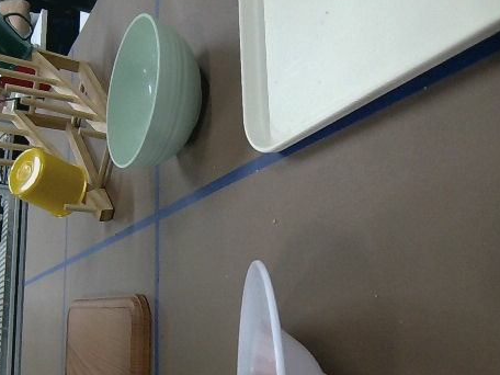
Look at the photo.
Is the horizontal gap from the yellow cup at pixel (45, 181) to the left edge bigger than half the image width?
No
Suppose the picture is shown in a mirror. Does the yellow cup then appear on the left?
No
